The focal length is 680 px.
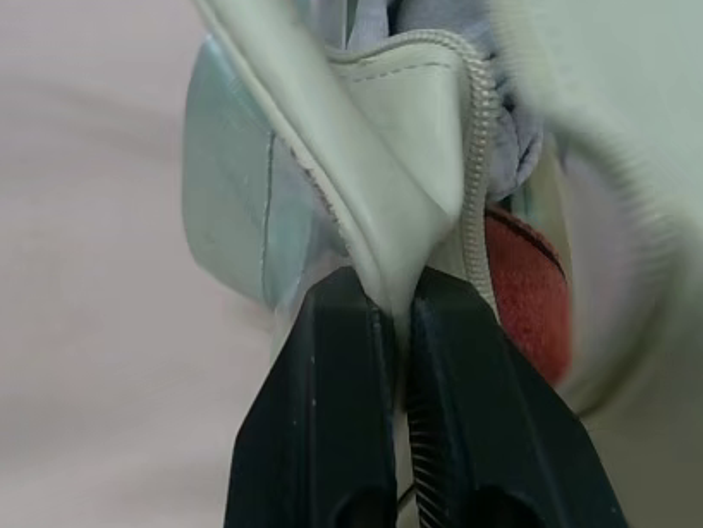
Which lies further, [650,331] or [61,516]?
[61,516]

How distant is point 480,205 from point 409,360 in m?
0.031

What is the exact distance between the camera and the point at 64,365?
208mm

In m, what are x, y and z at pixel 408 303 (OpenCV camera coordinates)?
(0.007, 0.004, 0.081)

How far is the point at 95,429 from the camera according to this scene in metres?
0.201

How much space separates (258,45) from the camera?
8.1 centimetres

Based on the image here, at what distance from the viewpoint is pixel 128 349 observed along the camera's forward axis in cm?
21.4

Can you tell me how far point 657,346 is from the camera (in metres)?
0.089

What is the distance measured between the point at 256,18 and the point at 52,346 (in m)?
0.162

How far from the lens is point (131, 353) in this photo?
0.214m

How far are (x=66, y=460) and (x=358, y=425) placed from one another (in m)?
0.160

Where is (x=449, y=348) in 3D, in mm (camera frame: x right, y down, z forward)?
(10, 9, 73)

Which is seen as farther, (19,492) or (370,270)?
(19,492)

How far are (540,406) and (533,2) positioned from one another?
5.3cm

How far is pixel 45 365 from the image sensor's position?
20.7 centimetres

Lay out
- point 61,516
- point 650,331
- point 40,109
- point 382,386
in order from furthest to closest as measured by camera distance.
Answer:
point 40,109, point 61,516, point 650,331, point 382,386

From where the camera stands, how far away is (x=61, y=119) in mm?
249

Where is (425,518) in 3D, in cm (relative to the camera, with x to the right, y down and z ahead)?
(0.8, 2.8, 7.7)

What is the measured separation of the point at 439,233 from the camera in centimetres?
8.8

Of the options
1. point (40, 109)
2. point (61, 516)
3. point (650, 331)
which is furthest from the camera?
point (40, 109)

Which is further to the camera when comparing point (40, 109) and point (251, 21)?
point (40, 109)

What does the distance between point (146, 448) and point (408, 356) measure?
0.477 ft

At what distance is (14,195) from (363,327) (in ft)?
0.655
